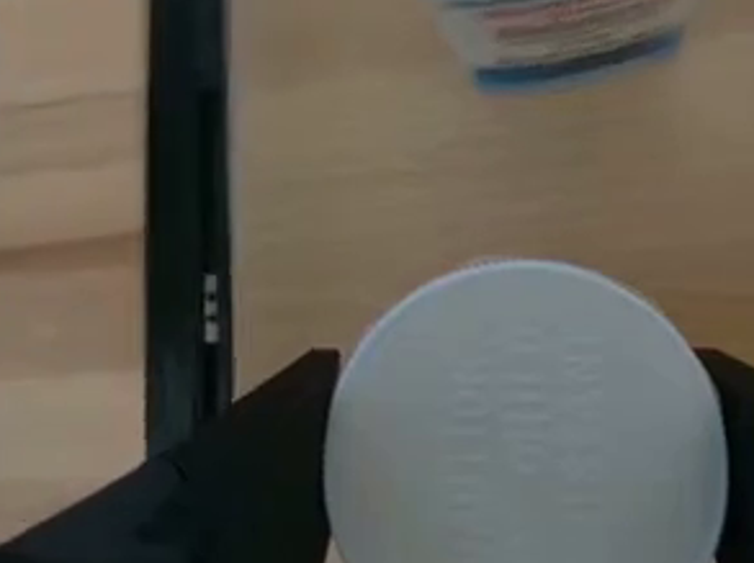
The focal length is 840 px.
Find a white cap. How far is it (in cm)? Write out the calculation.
Pixel: (526, 453)
Edge pixels: (325, 473), (724, 473)
Span in pixels = 724 - 325 = 399 px
True span ≈ 4.4 cm
Distance = focal length · true span / span in pixels = 840 · 4.4 / 399 = 9.3 cm
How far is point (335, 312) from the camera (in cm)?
19.2
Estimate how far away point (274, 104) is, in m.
0.20
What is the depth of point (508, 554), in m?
0.09
